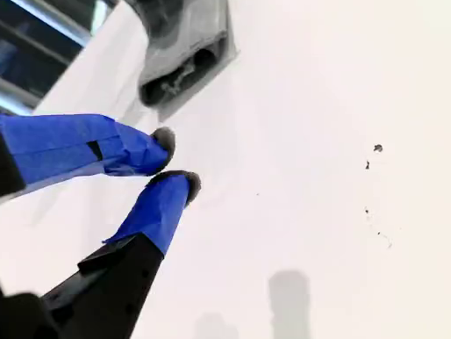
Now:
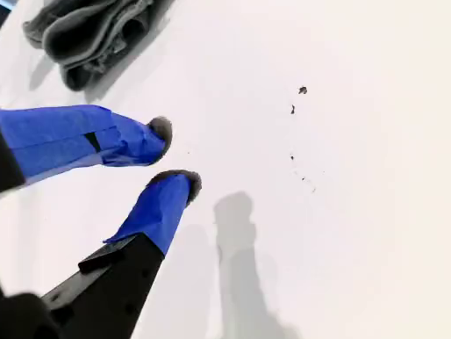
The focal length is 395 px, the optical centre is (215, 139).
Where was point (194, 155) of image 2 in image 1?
[265, 198]
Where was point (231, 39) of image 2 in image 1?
[305, 92]
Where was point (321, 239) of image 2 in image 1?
[396, 293]
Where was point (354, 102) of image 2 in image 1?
[432, 165]
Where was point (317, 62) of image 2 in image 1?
[393, 124]
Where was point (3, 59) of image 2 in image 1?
[73, 88]
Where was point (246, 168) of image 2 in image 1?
[318, 216]
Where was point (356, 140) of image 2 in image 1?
[434, 201]
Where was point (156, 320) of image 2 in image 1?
out of view
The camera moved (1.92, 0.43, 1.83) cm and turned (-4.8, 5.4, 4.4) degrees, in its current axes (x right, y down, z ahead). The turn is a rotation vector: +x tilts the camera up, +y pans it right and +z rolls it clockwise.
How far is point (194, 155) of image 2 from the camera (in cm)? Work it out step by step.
Match in image 1: (265, 198)
Lens distortion: small
Corrected for the turn = (265, 198) rotated by (4.8, -5.4, -4.4) degrees = (230, 162)
Parallax in x = 230 - 194 = 36 px
Pixels from centre = 230 - 215 = 15 px
Depth = (focal length * move right - pixels from centre * move ahead) / parallax = (395 * 1.92 - 15 * 1.83) / 36 = (758.4 - 27.45) / 36 = 730.95 / 36 = 20.3 cm
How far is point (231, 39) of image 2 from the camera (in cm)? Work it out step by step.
Match in image 1: (305, 92)
Lens distortion: small
Corrected for the turn = (305, 92) rotated by (4.8, -5.4, -4.4) degrees = (262, 54)
Parallax in x = 262 - 231 = 31 px
Pixels from centre = 262 - 215 = 47 px
Depth = (focal length * move right - pixels from centre * move ahead) / parallax = (395 * 1.92 - 47 * 1.83) / 31 = (758.4 - 86.01) / 31 = 672.39 / 31 = 21.7 cm
